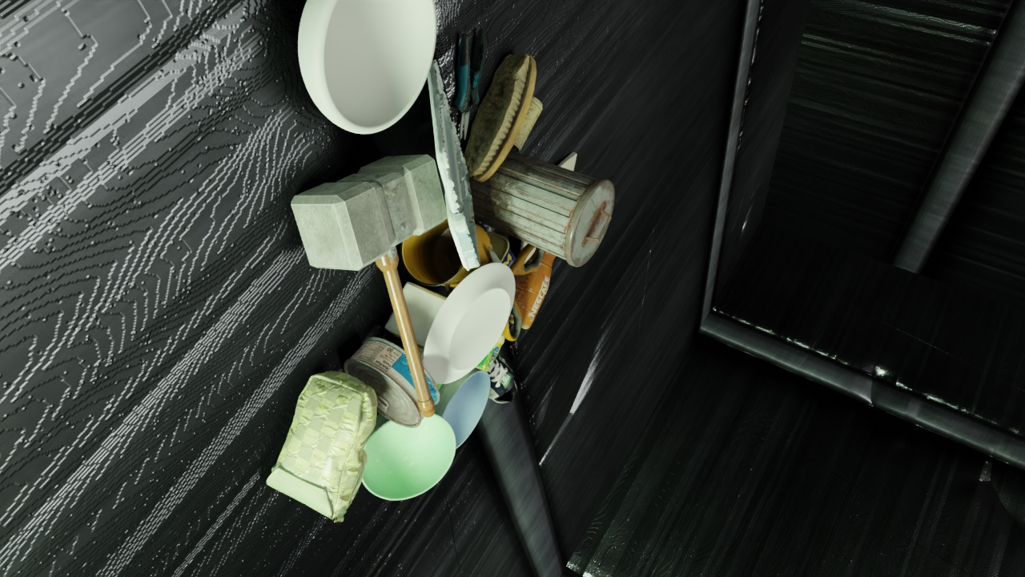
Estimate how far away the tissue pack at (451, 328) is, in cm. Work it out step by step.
Edges: (465, 278), (464, 375)
Physical size ≈ 14.6 cm
Apparent size = √((465 - 464)² + (375 - 278)²) = 97 px
Focal length ≈ 730 px
Depth = focal length · physical size / apparent size = 730 · 14.6 / 97 = 109.9 cm
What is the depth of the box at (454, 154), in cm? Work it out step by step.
Edges: (432, 61), (470, 270)
Physical size ≈ 25.7 cm
Apparent size = √((470 - 432)² + (270 - 61)²) = 212 px
Depth = focal length · physical size / apparent size = 730 · 25.7 / 212 = 88.5 cm
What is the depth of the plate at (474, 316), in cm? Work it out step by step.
Edges: (507, 266), (432, 379)
Physical size ≈ 18.6 cm
Apparent size = √((507 - 432)² + (379 - 266)²) = 136 px
Depth = focal length · physical size / apparent size = 730 · 18.6 / 136 = 99.8 cm
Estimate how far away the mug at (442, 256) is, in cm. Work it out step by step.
Edges: (401, 256), (490, 256)
Physical size ≈ 12.3 cm
Apparent size = 490 - 401 = 89 px
Depth = focal length · physical size / apparent size = 730 · 12.3 / 89 = 100.9 cm
